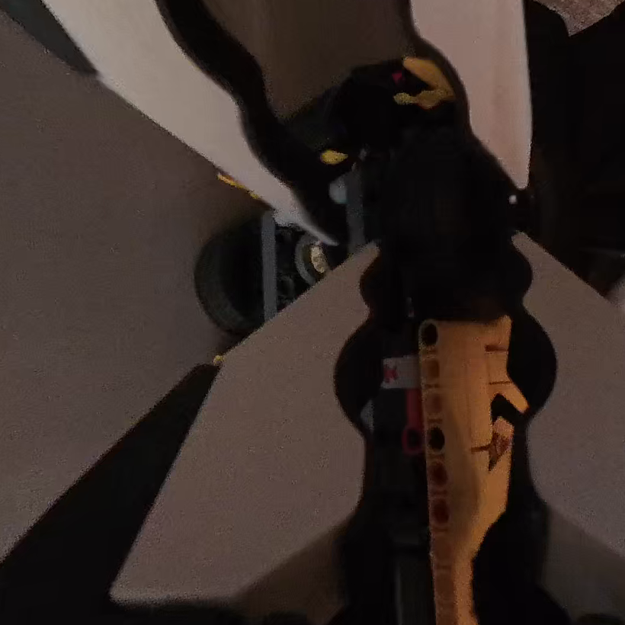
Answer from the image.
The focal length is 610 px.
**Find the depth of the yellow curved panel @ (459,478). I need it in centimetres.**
Estimated at 13.3 cm.

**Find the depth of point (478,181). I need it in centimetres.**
Estimated at 13.2 cm.

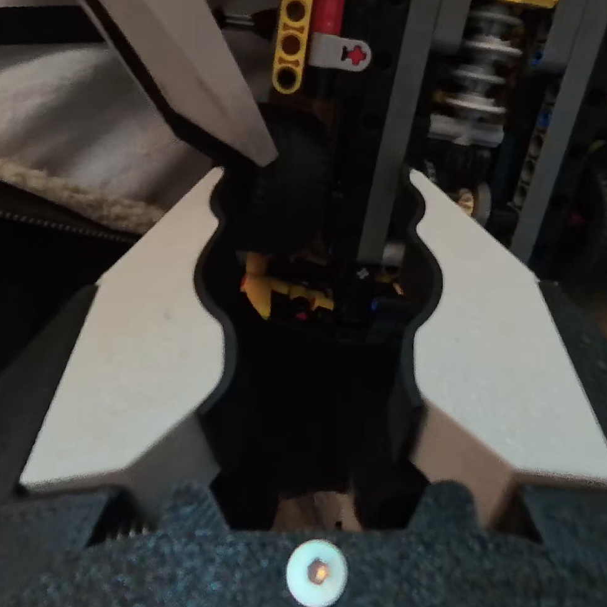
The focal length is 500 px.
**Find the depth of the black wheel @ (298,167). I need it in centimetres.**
Estimated at 12.6 cm.

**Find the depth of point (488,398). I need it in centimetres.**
Estimated at 7.3 cm.

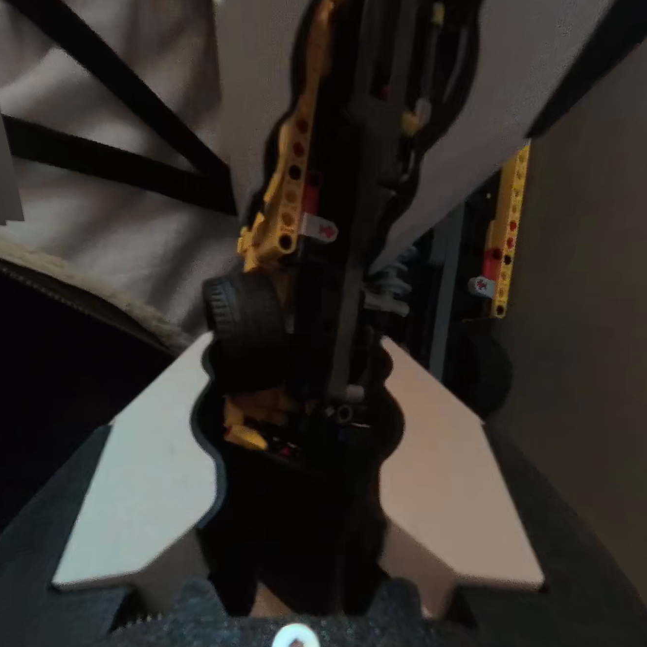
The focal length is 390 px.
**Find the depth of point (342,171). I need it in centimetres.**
Estimated at 14.4 cm.

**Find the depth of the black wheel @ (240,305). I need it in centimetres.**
Estimated at 12.6 cm.

